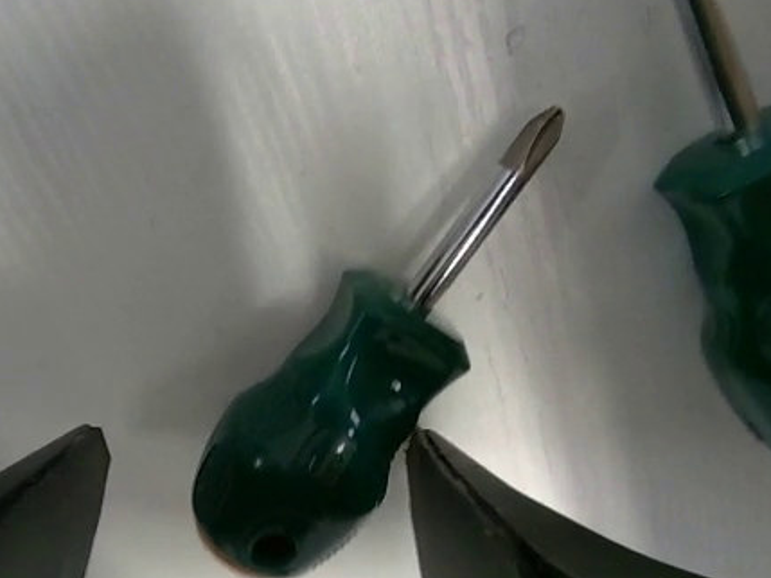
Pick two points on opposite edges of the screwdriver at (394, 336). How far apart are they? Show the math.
Real size ≈ 2.7 cm
Edges: (338, 288), (448, 383)
Size in the image = √((448 - 338)² + (383 - 288)²) = 145 px
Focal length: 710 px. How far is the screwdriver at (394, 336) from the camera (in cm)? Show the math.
Distance from the camera = focal length × real size / size in the image = 710 × 2.7 / 145 = 13.2 cm
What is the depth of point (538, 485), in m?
0.155
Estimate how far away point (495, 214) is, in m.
0.125
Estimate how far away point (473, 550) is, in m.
0.097
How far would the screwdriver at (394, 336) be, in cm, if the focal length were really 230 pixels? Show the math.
Distance from the camera = focal length × real size / size in the image = 230 × 2.7 / 145 = 4.3 cm
